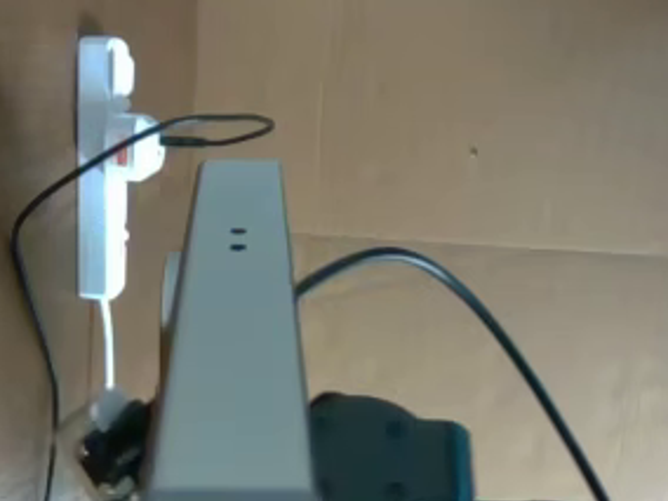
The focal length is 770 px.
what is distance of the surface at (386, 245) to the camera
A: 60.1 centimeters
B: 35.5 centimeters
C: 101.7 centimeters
C
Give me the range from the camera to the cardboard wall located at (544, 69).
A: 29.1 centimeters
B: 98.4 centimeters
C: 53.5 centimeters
B
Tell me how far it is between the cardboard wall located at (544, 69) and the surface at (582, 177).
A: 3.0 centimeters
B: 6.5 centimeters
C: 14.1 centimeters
C
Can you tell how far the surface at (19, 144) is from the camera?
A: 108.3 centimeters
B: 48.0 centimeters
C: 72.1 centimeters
B
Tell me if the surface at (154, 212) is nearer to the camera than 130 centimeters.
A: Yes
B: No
A
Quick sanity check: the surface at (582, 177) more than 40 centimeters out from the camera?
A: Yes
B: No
A
